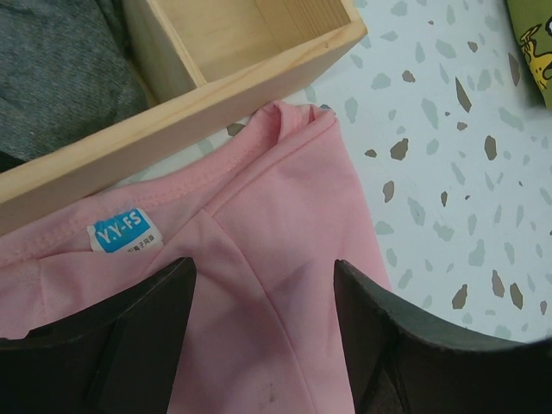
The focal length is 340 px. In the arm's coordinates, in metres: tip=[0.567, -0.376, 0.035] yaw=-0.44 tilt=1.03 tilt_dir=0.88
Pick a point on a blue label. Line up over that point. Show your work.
Blue label: pixel (114, 233)
Spot straight below the gripper: (257, 264)
Offset right in the picture ≈ -0.061 m
Offset up in the picture ≈ 0.014 m
Picture right, in the arm's axes = (cos(yaw), sin(yaw)) = (cos(-0.44), sin(-0.44)) = (0.905, -0.426)
Picture up, in the arm's axes = (-sin(yaw), cos(yaw)) = (0.426, 0.905)
Move = offset right * picture right + offset up * picture up = -0.061 * (0.905, -0.426) + 0.014 * (0.426, 0.905) = (-0.049, 0.039) m
Goal = tip + move = (0.567, -0.376) + (-0.049, 0.039) = (0.518, -0.337) m
Distance to move = sqrt((-0.049)^2 + 0.039^2) = 0.063 m
Lined up already (within 0.02 m)? 0.063 >= 0.02, so no
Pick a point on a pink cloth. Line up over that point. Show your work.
Pink cloth: pixel (265, 211)
Spot straight below the gripper: (257, 264)
Offset right in the picture ≈ 0.003 m
Offset up in the picture ≈ 0.025 m
Picture right, in the arm's axes = (cos(yaw), sin(yaw)) = (cos(-0.44), sin(-0.44)) = (0.905, -0.426)
Picture up, in the arm's axes = (-sin(yaw), cos(yaw)) = (0.426, 0.905)
Move = offset right * picture right + offset up * picture up = 0.003 * (0.905, -0.426) + 0.025 * (0.426, 0.905) = (0.013, 0.021) m
Goal = tip + move = (0.567, -0.376) + (0.013, 0.021) = (0.580, -0.355) m
Distance to move = sqrt(0.013^2 + 0.021^2) = 0.025 m
Lined up already (within 0.02 m)? 0.025 >= 0.02, so no
